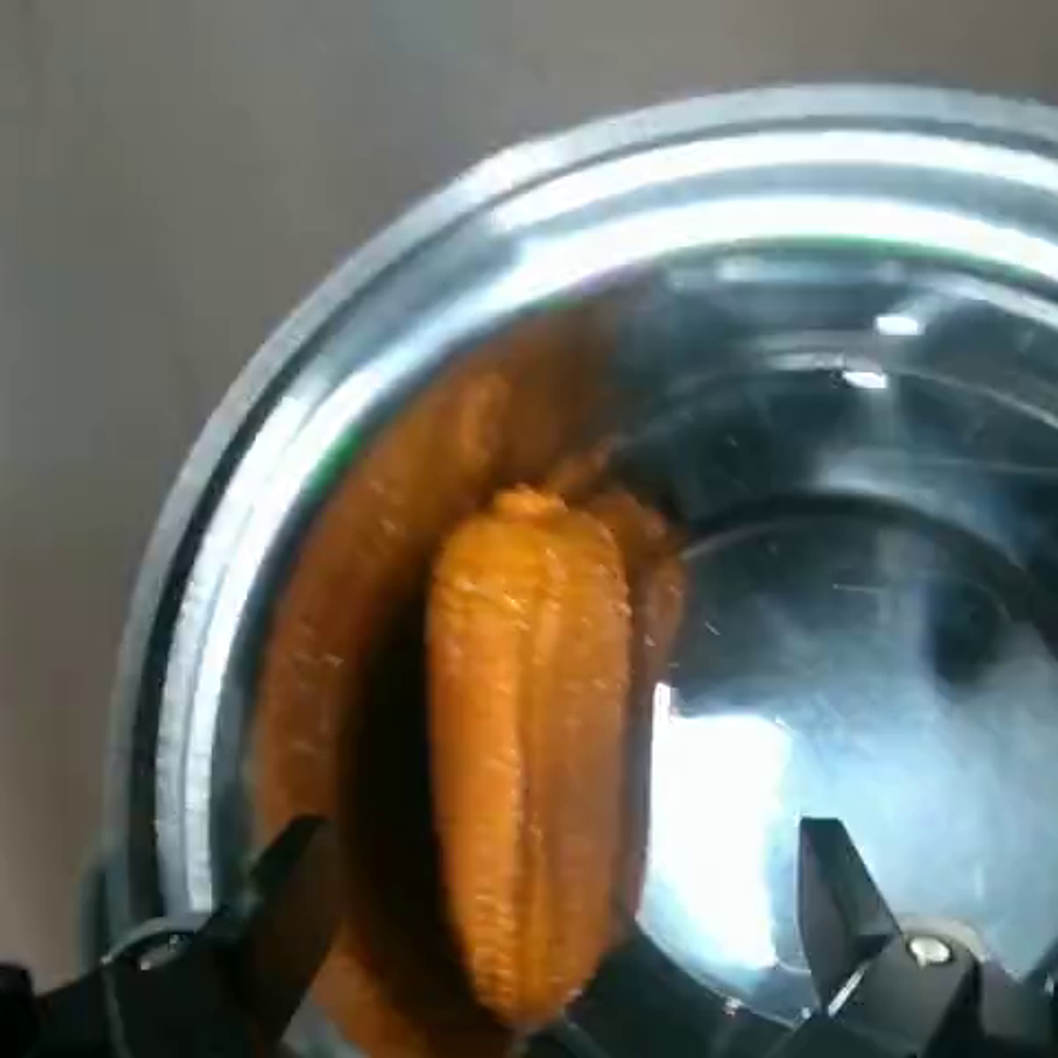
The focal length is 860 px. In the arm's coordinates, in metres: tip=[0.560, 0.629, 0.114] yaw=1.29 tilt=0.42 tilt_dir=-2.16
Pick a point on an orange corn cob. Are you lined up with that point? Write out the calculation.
Orange corn cob: at (527, 728)
Spot straight below the gripper: (706, 737)
Gap right in the picture ≈ -0.025 m
Gap up in the picture ≈ 0.011 m
Picture right, in the arm's axes = (cos(yaw), sin(yaw)) = (cos(1.29), sin(1.29)) = (0.277, 0.961)
Picture up, in the arm's axes = (-sin(yaw), cos(yaw)) = (-0.961, 0.277)
Move = gap right × picture right + gap up × picture up = -0.025 × (0.277, 0.961) + 0.011 × (-0.961, 0.277) = (-0.017, -0.021) m
New position = tip + move = (0.560, 0.629) + (-0.017, -0.021) = (0.543, 0.608) m
Length of the move = √((-0.017)² + (-0.021)²) = 0.027 m
Lined up (within 0.02 m)? 0.027 ≥ 0.02, so no
